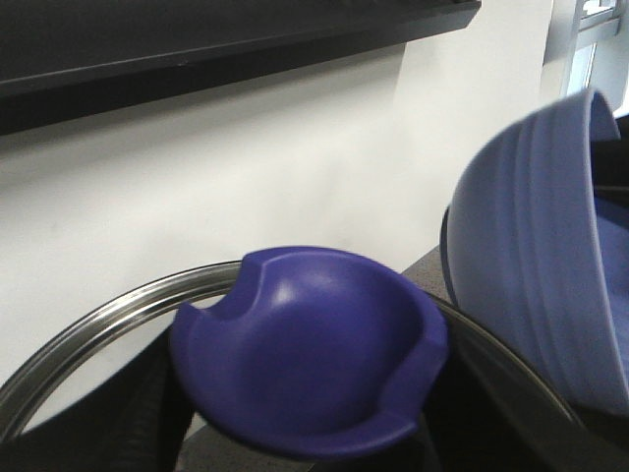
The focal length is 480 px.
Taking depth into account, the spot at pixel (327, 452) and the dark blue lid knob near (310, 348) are 29 mm apart.
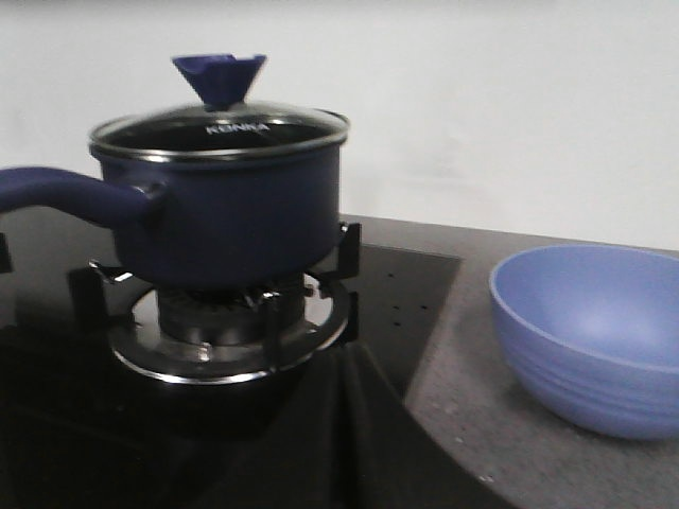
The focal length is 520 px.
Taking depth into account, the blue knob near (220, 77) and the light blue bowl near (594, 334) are 301 mm apart.
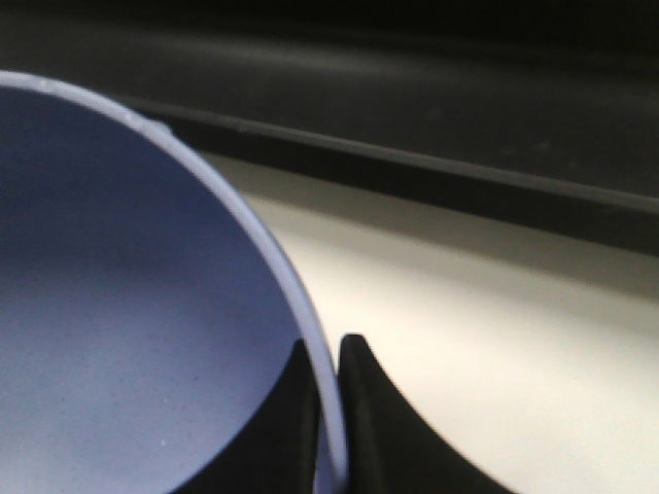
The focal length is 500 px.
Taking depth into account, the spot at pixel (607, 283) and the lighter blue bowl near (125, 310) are 283 mm apart.
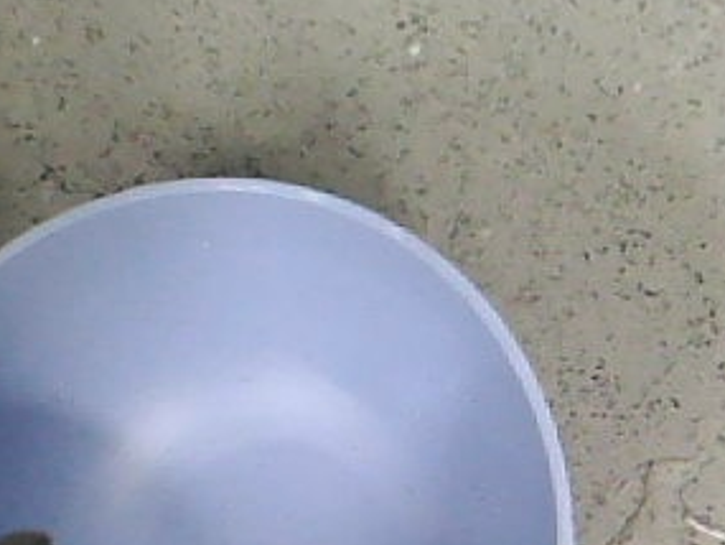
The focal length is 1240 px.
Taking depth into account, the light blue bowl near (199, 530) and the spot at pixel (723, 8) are 199 mm apart.
